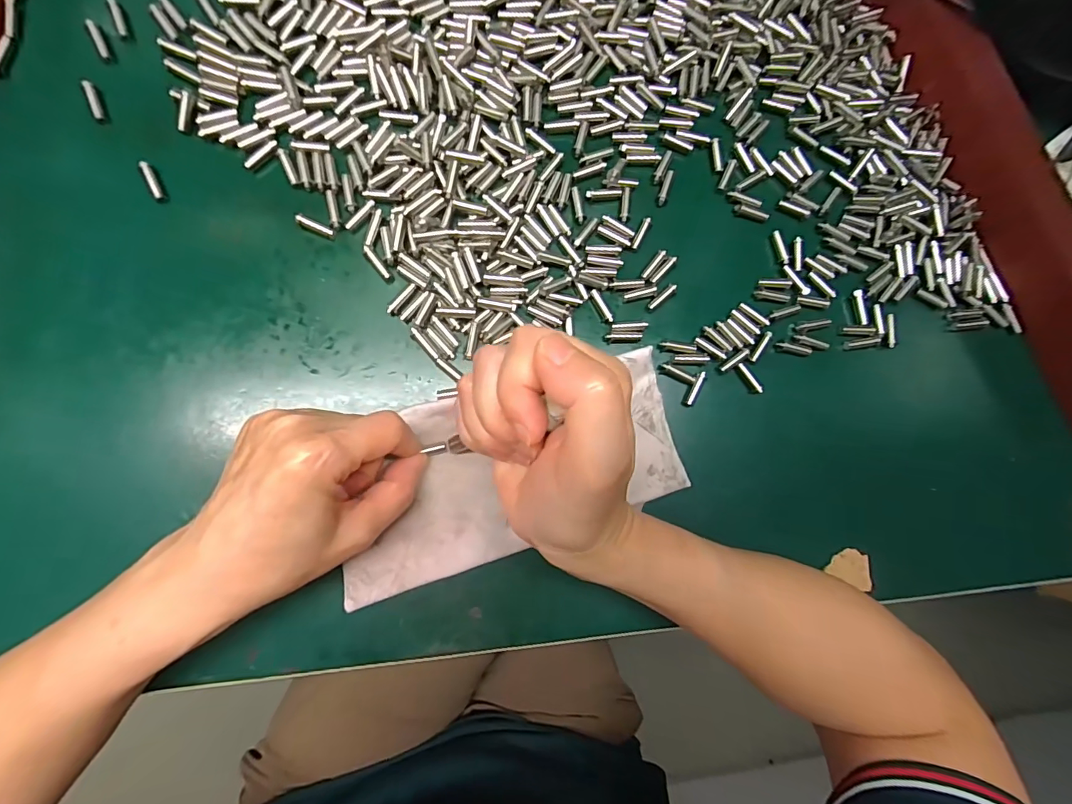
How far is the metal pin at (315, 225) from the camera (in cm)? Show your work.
Edges: (294, 217), (335, 235)
Physical size ≈ 2.4 cm
Apparent size = sqrt((335 - 294)^2 + (235 - 217)^2) = 45 px
Focal length ≈ 470 px
Depth = focal length * physical size / apparent size = 470 * 2.4 / 45 = 25.1 cm
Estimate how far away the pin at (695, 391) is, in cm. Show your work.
Edges: (703, 371), (686, 407)
Physical size ≈ 2.3 cm
Apparent size = sqrt((703 - 686)^2 + (407 - 371)^2) = 40 px
Depth = focal length * physical size / apparent size = 470 * 2.3 / 40 = 27.0 cm
